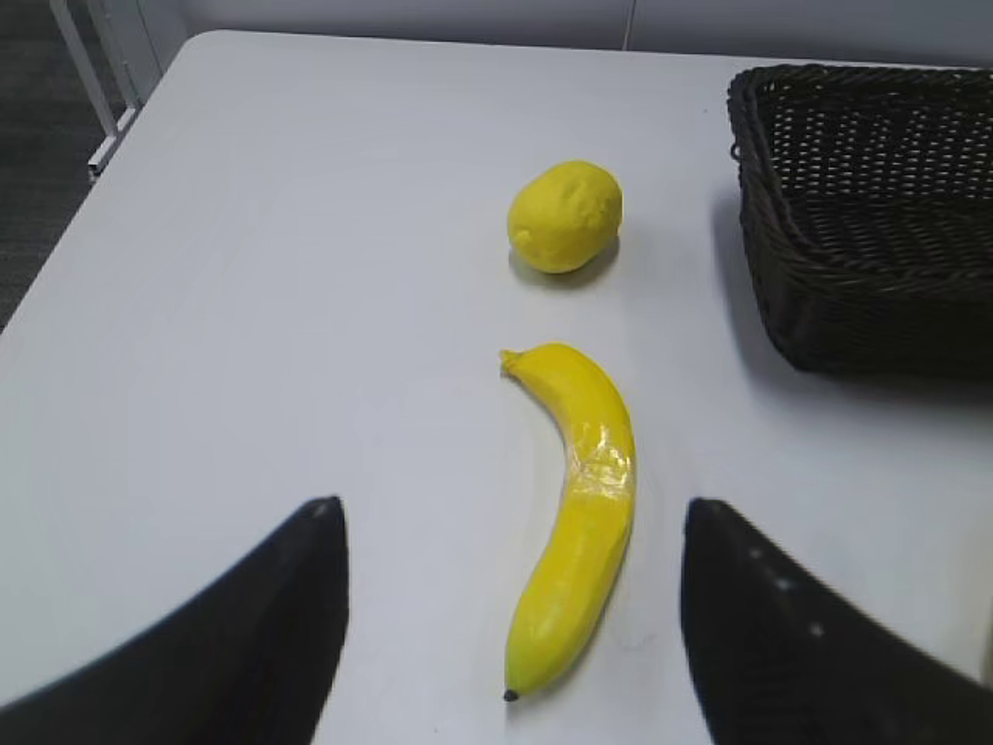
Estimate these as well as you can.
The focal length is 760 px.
the lemon span across ... 74 millimetres
the table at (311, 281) z-depth ... 474 millimetres
the lemon depth from viewpoint ... 439 millimetres
